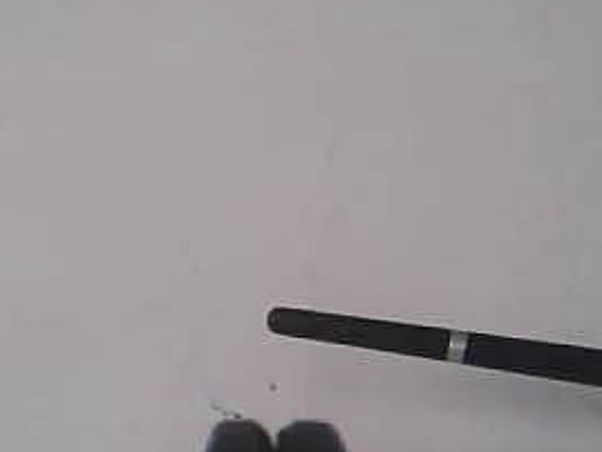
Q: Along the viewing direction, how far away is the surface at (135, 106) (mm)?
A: 487
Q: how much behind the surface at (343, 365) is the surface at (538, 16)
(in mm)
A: 162
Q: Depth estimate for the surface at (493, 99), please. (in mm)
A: 458
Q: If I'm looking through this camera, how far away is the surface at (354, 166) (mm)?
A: 432
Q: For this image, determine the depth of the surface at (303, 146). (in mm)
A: 447
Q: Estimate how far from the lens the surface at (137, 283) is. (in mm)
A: 391
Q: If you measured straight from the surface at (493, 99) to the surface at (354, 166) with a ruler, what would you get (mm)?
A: 71
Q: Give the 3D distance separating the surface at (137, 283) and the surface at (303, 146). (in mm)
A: 97
